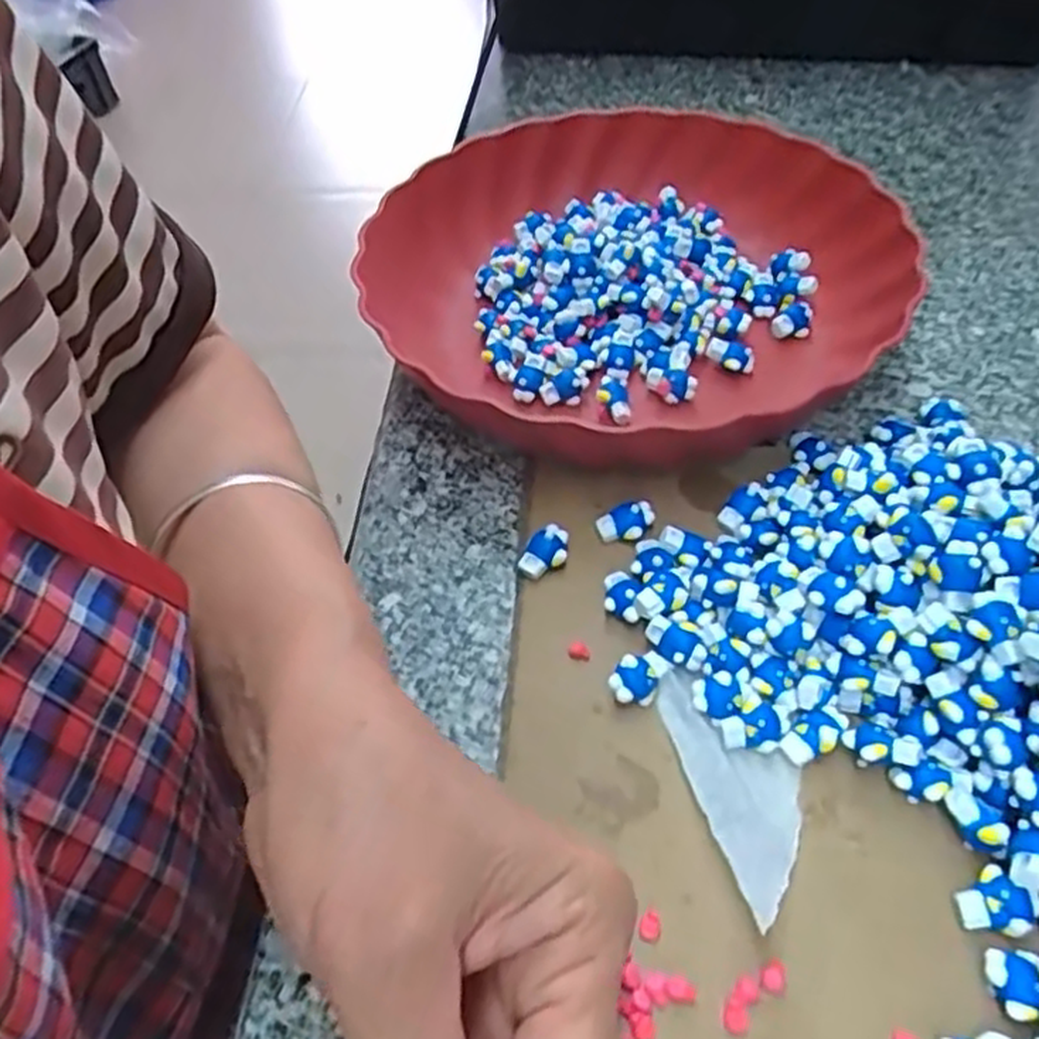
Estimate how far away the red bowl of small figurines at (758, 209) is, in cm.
40.2
